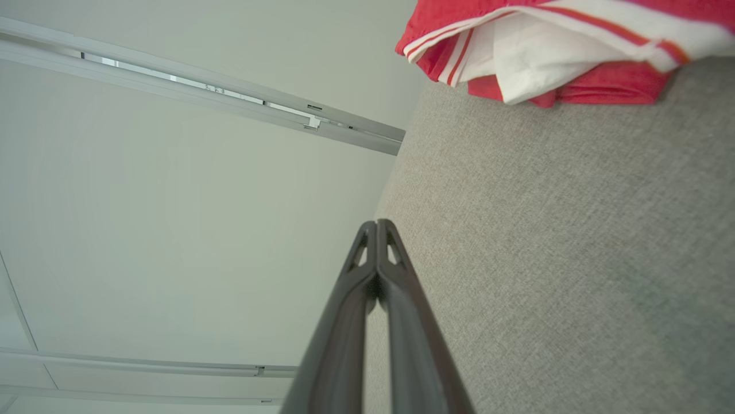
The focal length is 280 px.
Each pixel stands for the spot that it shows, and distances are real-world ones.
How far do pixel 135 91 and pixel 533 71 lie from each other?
716 mm

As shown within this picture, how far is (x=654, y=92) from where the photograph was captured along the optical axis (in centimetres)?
11.0

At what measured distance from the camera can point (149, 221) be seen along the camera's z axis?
703 millimetres

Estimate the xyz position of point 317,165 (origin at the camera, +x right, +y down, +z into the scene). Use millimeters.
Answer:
(-122, -103, 696)

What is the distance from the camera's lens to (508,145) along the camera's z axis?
187 mm

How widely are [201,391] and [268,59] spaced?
124.6cm

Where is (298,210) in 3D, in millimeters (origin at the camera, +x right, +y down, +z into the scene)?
(-180, 8, 750)

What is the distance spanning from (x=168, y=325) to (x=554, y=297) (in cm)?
110.1

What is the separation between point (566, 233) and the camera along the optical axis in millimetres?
140

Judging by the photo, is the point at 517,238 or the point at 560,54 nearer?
the point at 560,54

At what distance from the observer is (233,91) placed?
0.587m

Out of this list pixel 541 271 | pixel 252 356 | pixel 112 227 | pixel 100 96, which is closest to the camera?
pixel 541 271

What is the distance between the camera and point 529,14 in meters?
0.139

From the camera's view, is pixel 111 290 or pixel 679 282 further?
pixel 111 290

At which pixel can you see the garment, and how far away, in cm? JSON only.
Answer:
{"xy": [550, 52], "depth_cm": 13.4}

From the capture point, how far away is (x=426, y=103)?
1.088ft

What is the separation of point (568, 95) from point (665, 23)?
2.30 inches

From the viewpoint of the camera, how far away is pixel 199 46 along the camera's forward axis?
539mm
